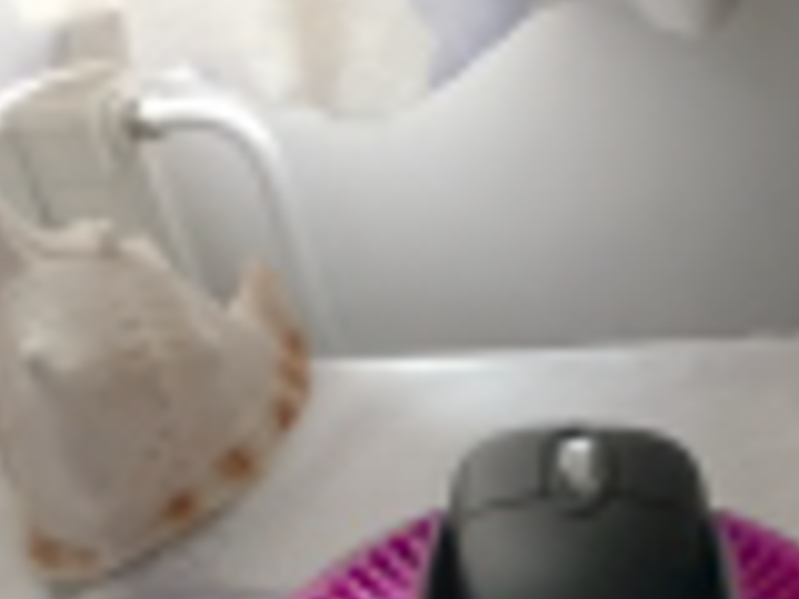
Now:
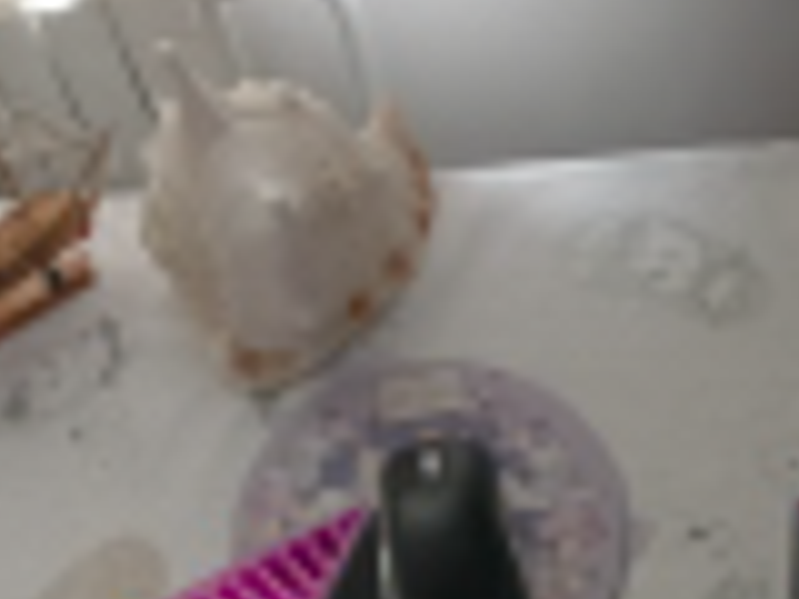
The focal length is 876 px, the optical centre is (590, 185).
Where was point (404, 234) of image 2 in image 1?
[253, 427]
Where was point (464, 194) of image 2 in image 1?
[344, 386]
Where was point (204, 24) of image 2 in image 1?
[117, 174]
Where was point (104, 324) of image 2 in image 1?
out of view
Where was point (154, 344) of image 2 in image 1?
out of view
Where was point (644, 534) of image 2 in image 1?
out of view
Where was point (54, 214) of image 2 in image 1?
out of view
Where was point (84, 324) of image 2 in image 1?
out of view
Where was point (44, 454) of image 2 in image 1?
out of view
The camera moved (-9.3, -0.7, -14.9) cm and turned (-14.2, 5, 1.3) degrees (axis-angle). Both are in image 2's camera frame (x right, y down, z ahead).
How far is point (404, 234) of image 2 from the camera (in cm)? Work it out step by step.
Same point in image 1: (253, 427)
Lens distortion: too large to triangulate
Depth by eye ≈ 59.1 cm
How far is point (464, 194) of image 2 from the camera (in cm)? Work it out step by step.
Same point in image 1: (344, 386)
Lens distortion: too large to triangulate
Depth by eye ≈ 63.5 cm
